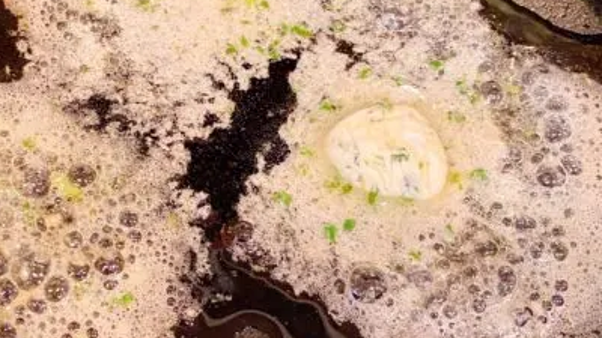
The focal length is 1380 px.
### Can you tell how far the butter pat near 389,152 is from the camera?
about 34.4 cm

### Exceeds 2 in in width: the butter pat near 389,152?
no

